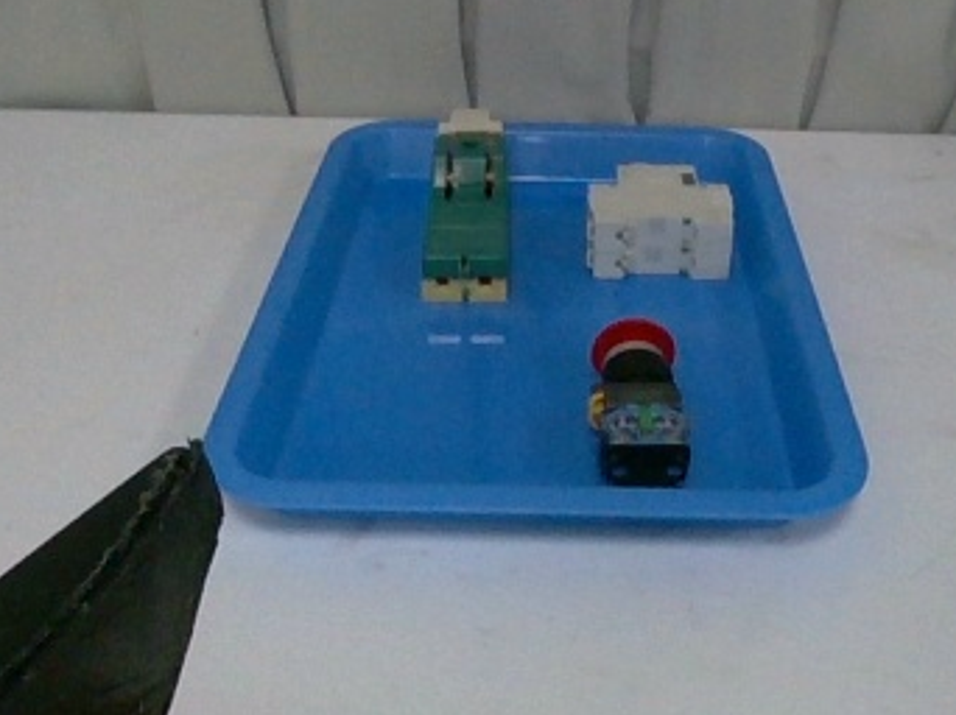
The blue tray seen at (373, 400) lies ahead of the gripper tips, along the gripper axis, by 13 inches.
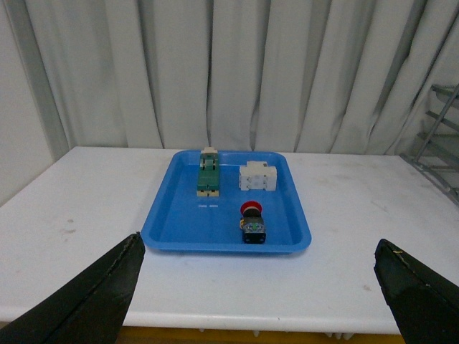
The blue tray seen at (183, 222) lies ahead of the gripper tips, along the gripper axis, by 13 inches.
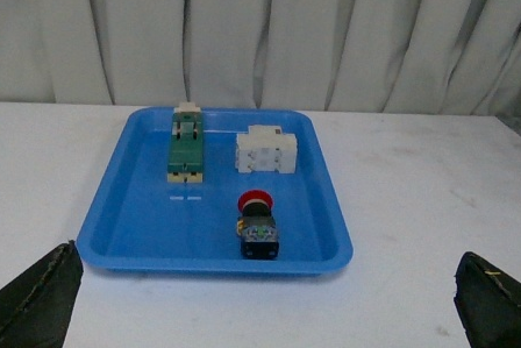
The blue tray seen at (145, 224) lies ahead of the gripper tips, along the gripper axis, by 13 inches.
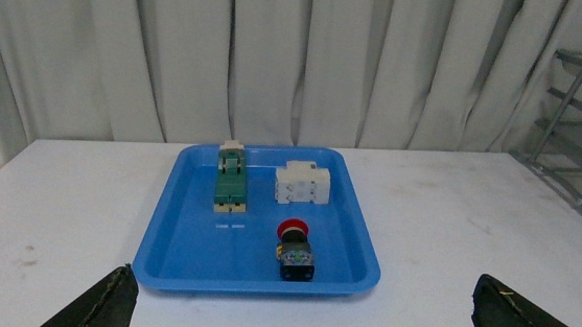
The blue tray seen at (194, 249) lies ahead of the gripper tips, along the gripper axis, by 13 inches.
